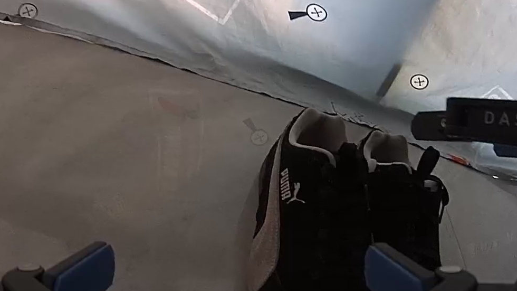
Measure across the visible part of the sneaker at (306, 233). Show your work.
Real span ~ 8.9 cm
Edges: (253, 242), (369, 223)
Span in pixels = sqrt((369 - 253)**2 + (242 - 223)**2) = 118 px
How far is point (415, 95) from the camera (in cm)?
55.9
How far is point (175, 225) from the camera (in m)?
0.32
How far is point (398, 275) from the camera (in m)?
0.11
